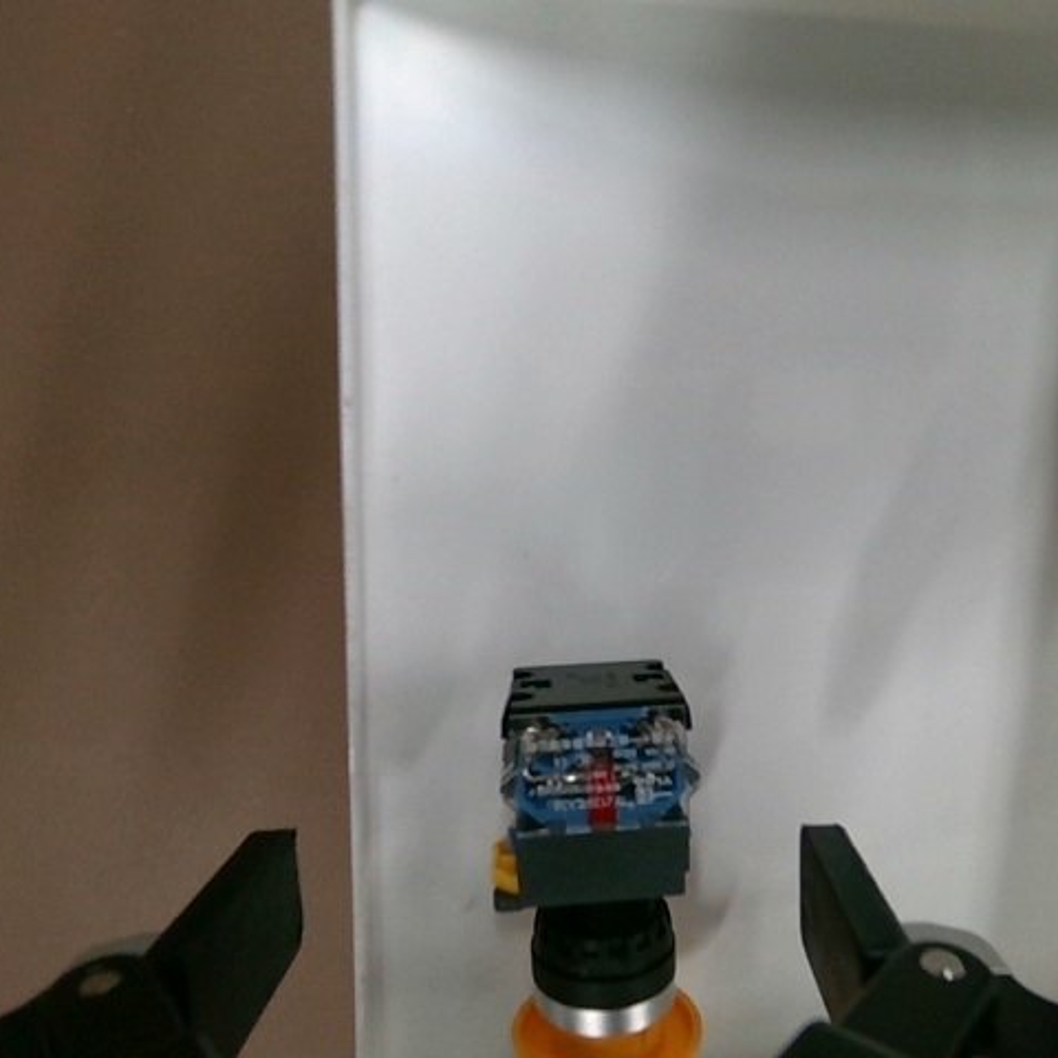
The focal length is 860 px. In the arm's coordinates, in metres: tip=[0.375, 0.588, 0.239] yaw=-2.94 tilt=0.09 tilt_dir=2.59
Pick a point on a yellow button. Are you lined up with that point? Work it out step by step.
Yellow button: at (598, 847)
Spot straight below the gripper: (550, 842)
Offset right in the picture ~ 0.009 m
Offset up in the picture ~ 0.004 m
Picture right, in the arm's axes = (cos(yaw), sin(yaw)) = (cos(-2.94), sin(-2.94)) = (-0.980, -0.200)
Picture up, in the arm's axes = (-sin(yaw), cos(yaw)) = (0.200, -0.980)
Move = offset right * picture right + offset up * picture up = 0.009 * (-0.980, -0.200) + 0.004 * (0.200, -0.980) = (-0.008, -0.006) m
Goal = tip + move = (0.375, 0.588) + (-0.008, -0.006) = (0.367, 0.582) m
Length of the move = sqrt((-0.008)**2 + (-0.006)**2) = 0.010 m
Lined up (within 0.02 m)? 0.010 < 0.02, so yes
